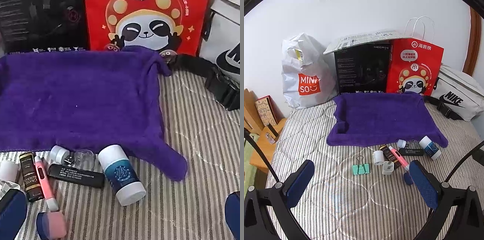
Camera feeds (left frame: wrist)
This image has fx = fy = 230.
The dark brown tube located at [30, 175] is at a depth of 30.4 centimeters.
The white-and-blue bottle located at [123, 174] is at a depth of 27.6 centimeters.
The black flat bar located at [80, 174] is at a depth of 30.4 centimeters.
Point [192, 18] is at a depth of 39.7 centimeters.
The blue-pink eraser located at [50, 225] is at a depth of 25.1 centimeters.
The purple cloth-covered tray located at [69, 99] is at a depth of 40.6 centimeters.
